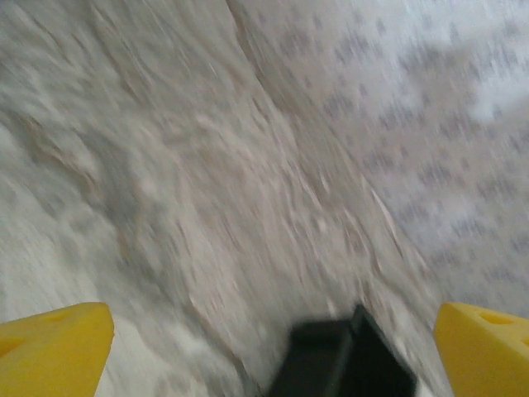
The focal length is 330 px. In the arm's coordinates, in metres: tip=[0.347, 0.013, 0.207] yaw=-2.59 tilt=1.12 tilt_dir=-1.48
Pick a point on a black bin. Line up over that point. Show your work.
Black bin: pixel (343, 364)
Where the gripper would land: (83, 347)
Gap right in the picture: about 0.182 m
Gap up in the picture: about -0.008 m
Picture right, in the arm's axes = (cos(yaw), sin(yaw)) = (cos(-2.59), sin(-2.59)) = (-0.852, -0.524)
Picture up, in the arm's axes = (-sin(yaw), cos(yaw)) = (0.524, -0.852)
Move = gap right * picture right + gap up * picture up = 0.182 * (-0.852, -0.524) + (-0.008) * (0.524, -0.852) = (-0.159, -0.089) m
Target = tip + move = (0.347, 0.013) + (-0.159, -0.089) = (0.188, -0.076) m
Distance to move = sqrt((-0.159)^2 + (-0.089)^2) = 0.182 m
Lined up to begin with (within 0.02 m)? 0.182 >= 0.02, so no
